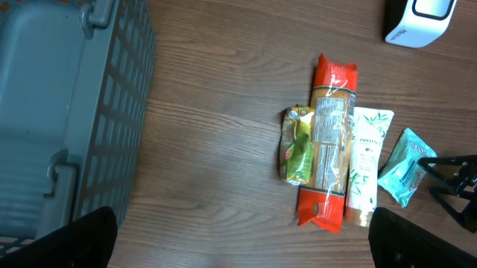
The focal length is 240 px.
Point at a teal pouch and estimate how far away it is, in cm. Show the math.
Position in the image: (401, 176)
Endpoints: (390, 193), (422, 140)
Span in pixels = √((422 − 390)² + (193 − 140)²) = 62 px
Real span ≈ 12.0 cm
Depth = focal length × real span ÷ span in pixels = 240 × 12.0 ÷ 62 = 46.5 cm
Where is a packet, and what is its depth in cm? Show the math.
Position in the image: (297, 152)
Endpoints: (296, 185), (297, 105)
Span in pixels = √((297 − 296)² + (185 − 105)²) = 80 px
Real span ≈ 12.8 cm
Depth = focal length × real span ÷ span in pixels = 240 × 12.8 ÷ 80 = 38.4 cm
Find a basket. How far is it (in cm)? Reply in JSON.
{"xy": [83, 129], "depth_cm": 16.9}
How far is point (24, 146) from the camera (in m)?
0.378
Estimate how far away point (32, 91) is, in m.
0.387
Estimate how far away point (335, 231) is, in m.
0.425
